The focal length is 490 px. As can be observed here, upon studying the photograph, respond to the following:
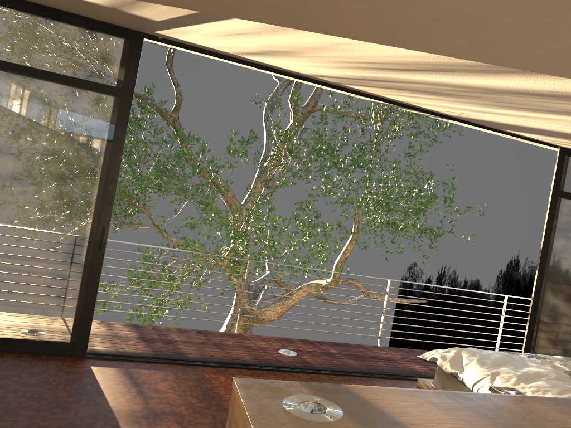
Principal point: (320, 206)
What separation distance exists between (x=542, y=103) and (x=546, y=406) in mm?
1752

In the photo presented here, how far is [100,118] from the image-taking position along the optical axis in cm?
366

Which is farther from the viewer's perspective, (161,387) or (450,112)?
(450,112)

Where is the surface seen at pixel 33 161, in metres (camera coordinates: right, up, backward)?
(-2.05, 0.32, -3.54)

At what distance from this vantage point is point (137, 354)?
13.0 feet

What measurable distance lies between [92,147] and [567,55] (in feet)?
10.5

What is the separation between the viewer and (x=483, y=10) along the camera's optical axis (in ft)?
5.30

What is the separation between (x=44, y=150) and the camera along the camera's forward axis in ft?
11.7

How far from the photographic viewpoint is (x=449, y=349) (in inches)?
146

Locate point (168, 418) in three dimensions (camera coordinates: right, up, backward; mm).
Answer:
(-923, -1293, -3001)

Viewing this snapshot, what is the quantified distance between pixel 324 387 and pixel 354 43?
1554 millimetres

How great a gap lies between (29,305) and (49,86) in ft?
5.22

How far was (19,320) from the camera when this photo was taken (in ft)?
11.7

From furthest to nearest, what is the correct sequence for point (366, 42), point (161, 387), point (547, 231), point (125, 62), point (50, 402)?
point (547, 231) → point (125, 62) → point (161, 387) → point (50, 402) → point (366, 42)

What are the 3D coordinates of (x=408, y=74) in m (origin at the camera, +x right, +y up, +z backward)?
(0.50, 0.74, -2.77)

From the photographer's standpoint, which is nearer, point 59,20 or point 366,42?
point 366,42

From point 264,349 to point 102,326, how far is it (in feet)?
4.90

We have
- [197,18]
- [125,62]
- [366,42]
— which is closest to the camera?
[366,42]

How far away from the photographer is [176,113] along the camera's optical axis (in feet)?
37.8

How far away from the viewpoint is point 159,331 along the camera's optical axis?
4654 mm

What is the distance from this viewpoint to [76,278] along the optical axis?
3.67m

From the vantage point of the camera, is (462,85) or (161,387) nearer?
(462,85)

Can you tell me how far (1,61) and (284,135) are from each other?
4916 millimetres
